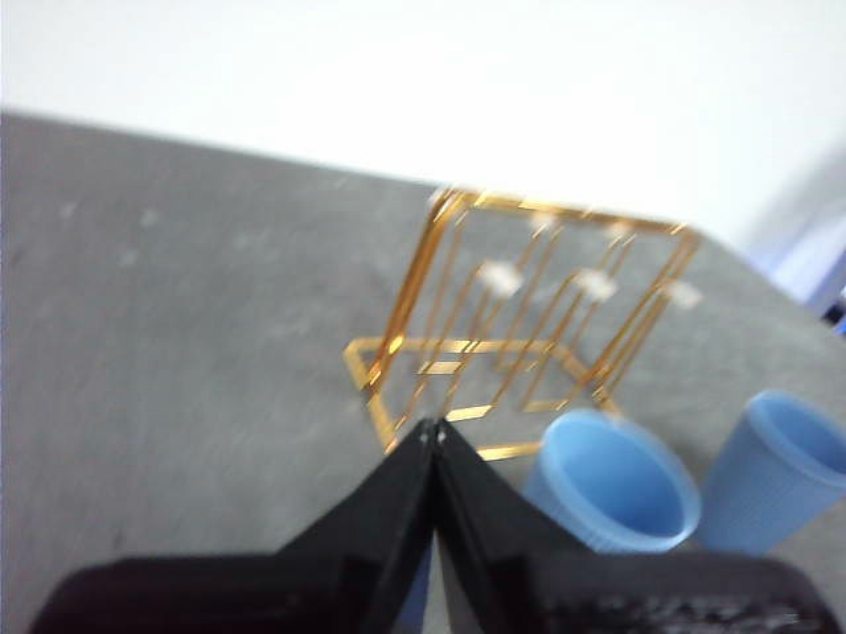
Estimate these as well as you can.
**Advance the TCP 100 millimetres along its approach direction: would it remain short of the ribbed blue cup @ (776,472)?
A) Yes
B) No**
A

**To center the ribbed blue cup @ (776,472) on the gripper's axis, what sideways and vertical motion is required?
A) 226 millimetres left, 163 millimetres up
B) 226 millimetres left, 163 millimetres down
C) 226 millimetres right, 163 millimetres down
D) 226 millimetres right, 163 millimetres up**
C

